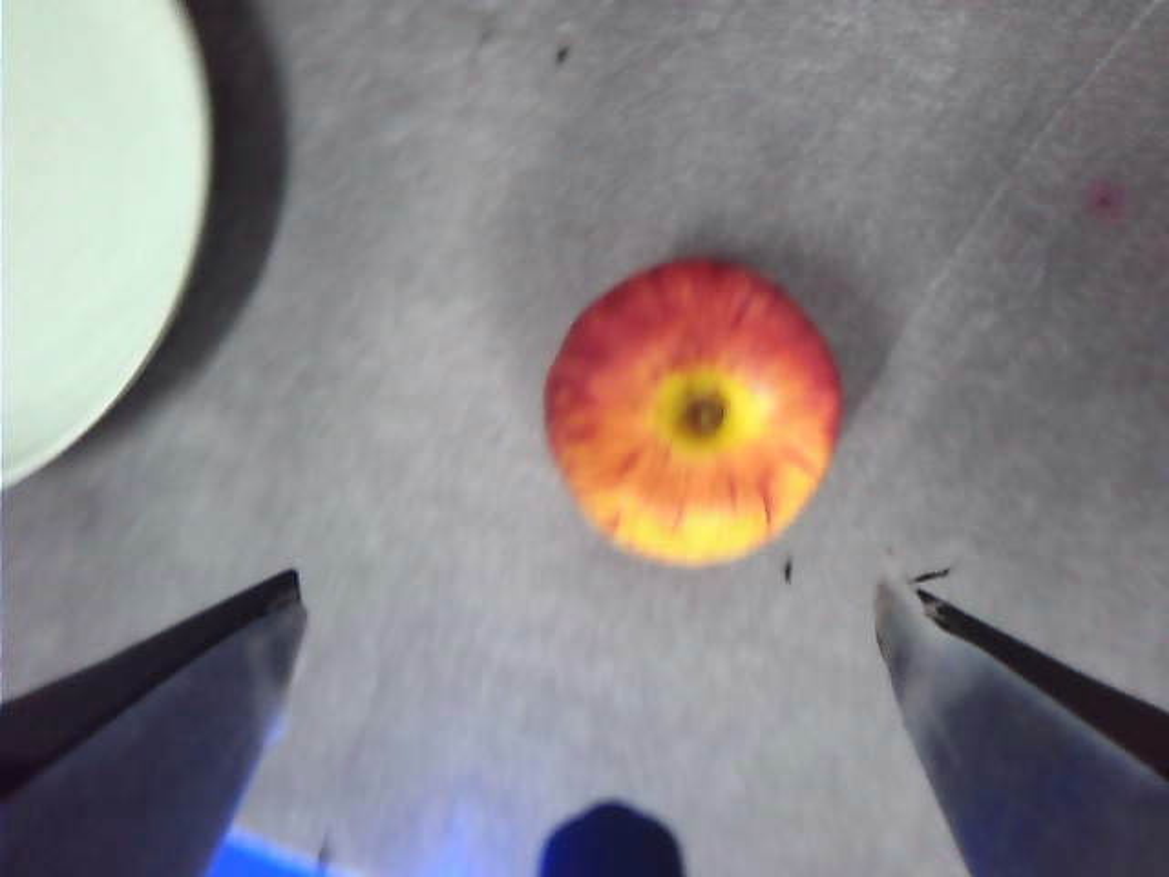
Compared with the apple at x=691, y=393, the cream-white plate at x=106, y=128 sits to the left in the photo.
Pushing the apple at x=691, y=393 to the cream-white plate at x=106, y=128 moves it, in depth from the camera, farther
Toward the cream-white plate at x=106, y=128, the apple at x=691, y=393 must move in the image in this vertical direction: up.
